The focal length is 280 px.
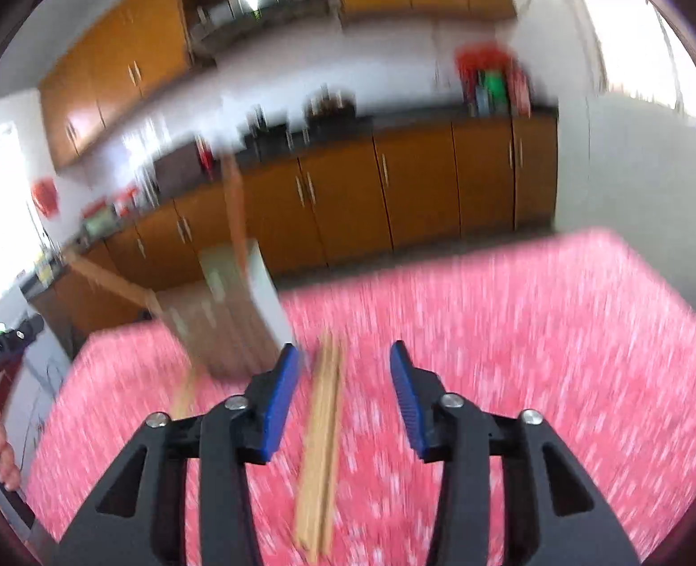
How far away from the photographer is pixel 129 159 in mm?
1575

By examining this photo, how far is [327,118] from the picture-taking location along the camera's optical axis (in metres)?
1.340

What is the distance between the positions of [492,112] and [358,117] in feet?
2.758

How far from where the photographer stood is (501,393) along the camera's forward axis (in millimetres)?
223

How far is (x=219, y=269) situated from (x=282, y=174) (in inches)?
45.06

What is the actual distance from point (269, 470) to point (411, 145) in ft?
4.544

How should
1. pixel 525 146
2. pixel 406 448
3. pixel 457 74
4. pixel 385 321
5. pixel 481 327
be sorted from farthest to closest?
pixel 457 74 → pixel 525 146 → pixel 385 321 → pixel 481 327 → pixel 406 448

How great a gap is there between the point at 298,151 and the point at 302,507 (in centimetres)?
135.0

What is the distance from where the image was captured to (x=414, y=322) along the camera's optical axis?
332 mm

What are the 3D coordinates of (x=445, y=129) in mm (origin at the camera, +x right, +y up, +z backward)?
(490, 766, -1174)

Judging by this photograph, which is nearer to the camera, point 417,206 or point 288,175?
point 288,175

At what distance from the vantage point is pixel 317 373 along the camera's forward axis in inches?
11.68

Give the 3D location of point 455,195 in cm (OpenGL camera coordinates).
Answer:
(59.1, 48.0, -138.5)

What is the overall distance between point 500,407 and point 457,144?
1.370m

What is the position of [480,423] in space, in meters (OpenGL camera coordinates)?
(0.038, -0.040, -0.066)

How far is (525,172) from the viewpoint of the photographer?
1.283 m

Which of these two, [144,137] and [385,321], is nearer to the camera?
[385,321]

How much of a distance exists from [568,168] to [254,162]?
1.799 metres

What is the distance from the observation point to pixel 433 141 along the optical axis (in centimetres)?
121.1

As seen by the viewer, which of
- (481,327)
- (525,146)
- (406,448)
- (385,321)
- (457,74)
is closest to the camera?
(406,448)

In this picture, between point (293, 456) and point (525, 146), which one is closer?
point (293, 456)

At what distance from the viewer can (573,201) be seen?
120.2 cm

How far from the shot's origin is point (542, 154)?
3.964 feet
